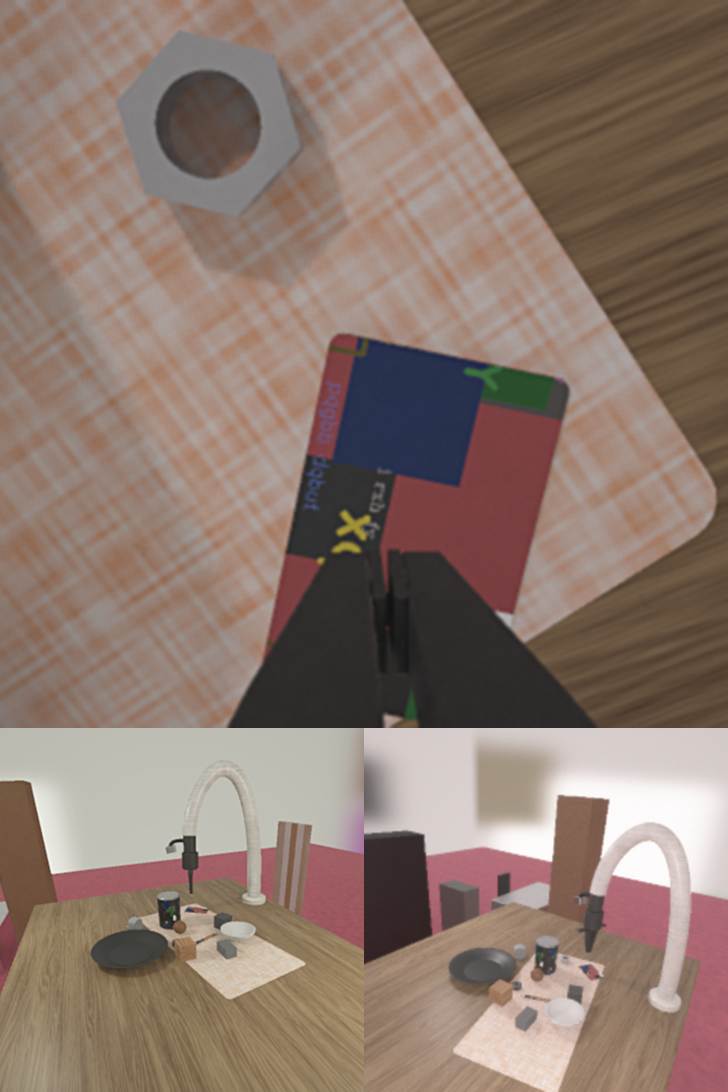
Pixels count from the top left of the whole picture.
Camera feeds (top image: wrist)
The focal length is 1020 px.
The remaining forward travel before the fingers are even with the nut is 2 inches.
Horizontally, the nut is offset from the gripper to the left.
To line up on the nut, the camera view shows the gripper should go up.
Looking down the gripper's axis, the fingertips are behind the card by 3 inches.
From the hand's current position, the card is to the right.
